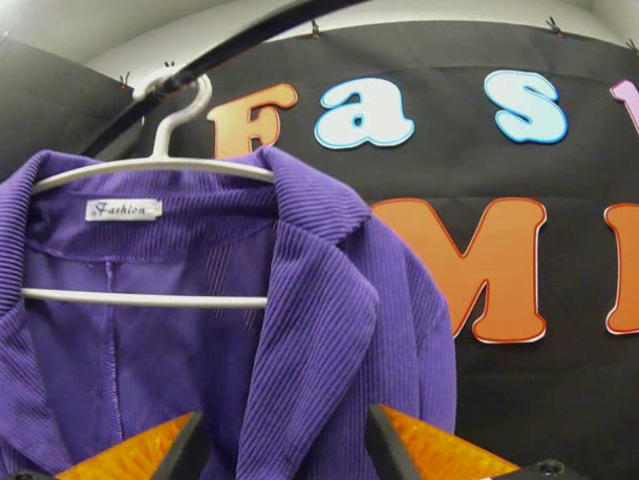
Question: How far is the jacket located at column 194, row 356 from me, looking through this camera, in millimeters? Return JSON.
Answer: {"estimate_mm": 213}

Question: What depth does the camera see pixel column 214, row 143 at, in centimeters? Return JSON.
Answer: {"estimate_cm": 93.6}

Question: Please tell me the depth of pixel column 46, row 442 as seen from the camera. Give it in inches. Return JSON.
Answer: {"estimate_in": 4.5}

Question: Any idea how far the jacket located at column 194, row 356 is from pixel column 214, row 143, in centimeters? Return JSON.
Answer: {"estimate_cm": 86.8}

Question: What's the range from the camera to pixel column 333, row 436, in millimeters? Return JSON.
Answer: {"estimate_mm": 164}

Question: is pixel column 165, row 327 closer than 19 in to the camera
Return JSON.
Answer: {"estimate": true}

